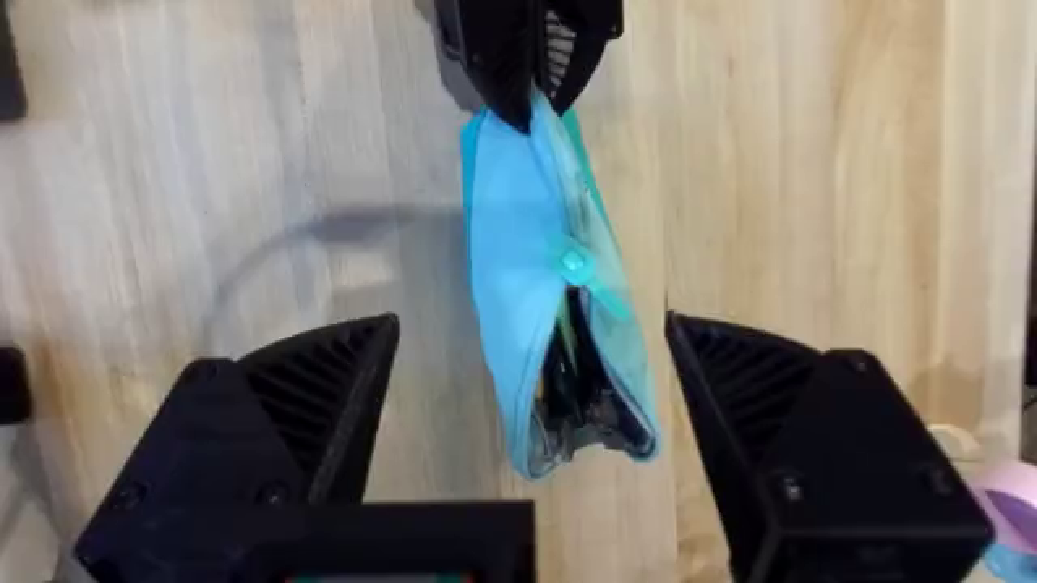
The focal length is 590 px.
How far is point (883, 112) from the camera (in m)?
0.438
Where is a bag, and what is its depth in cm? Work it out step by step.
Position in the image: (600, 397)
Edge pixels: (510, 127), (587, 444)
Apparent size = sqrt((587 - 510)^2 + (444 - 127)^2) = 326 px
Real size ≈ 19.9 cm
Depth = focal length * real size / apparent size = 590 * 19.9 / 326 = 36.0 cm
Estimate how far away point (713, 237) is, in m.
0.426
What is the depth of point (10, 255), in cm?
34.5
